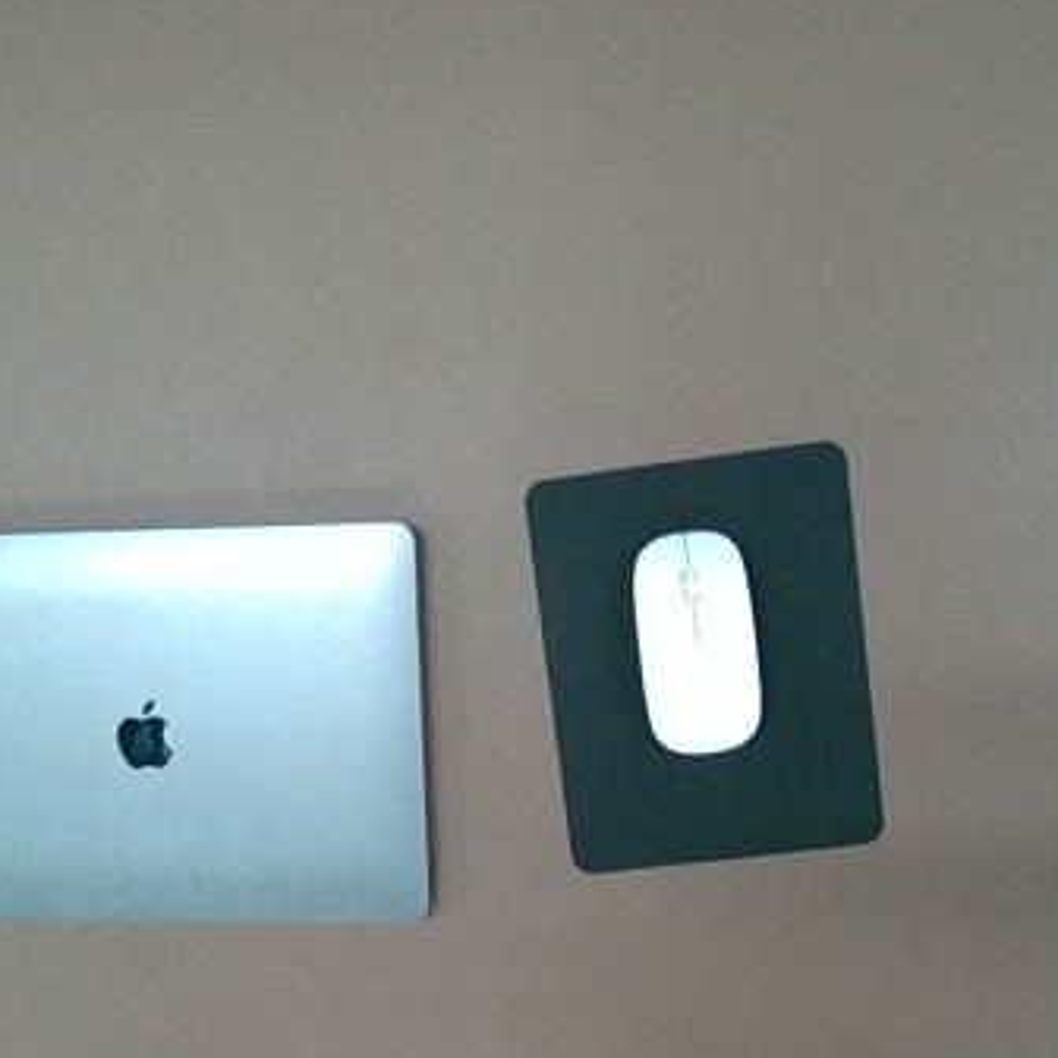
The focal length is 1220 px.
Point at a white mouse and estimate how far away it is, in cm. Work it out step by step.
Position in the image: (691, 593)
Edge pixels: (685, 534), (709, 753)
Size in the image = √((709 − 685)² + (753 − 534)²) = 220 px
Physical size ≈ 11.2 cm
Depth = focal length × physical size ÷ size in the image = 1220 × 11.2 ÷ 220 = 62.1 cm
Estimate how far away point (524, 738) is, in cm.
64.6
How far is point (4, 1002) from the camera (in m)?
0.69
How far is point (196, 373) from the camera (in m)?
0.64
